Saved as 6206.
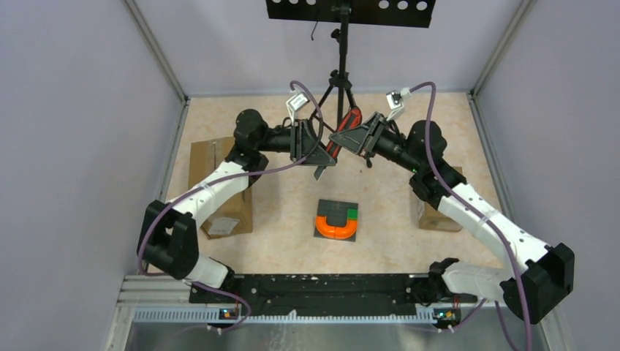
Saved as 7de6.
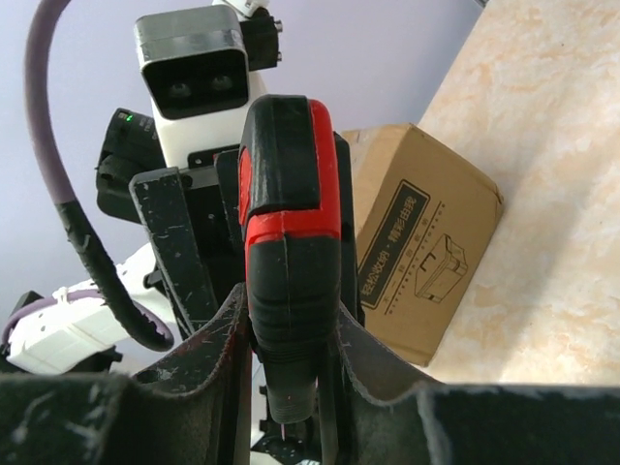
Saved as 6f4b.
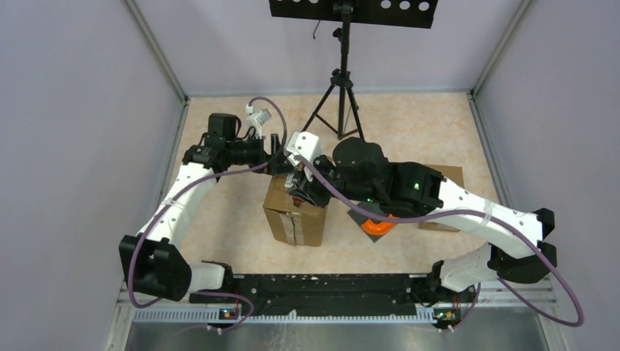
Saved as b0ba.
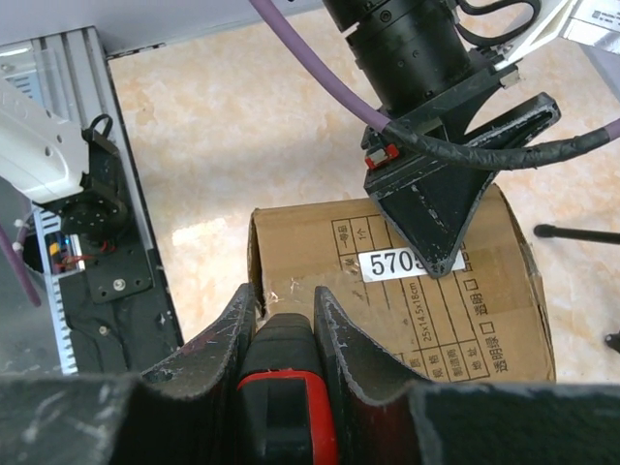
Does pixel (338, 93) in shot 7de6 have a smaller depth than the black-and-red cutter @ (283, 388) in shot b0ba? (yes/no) no
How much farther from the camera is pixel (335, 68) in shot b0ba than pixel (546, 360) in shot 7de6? 20.2 cm
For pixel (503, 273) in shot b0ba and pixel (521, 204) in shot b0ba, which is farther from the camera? pixel (521, 204) in shot b0ba
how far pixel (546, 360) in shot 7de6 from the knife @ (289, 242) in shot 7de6 42.5 cm
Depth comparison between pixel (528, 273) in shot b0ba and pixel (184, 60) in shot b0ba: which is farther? pixel (184, 60) in shot b0ba
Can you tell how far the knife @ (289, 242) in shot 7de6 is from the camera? 8.5 cm
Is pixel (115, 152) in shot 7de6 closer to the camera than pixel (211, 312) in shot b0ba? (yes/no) yes
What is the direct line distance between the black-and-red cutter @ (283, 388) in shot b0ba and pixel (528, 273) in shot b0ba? 25.3 cm
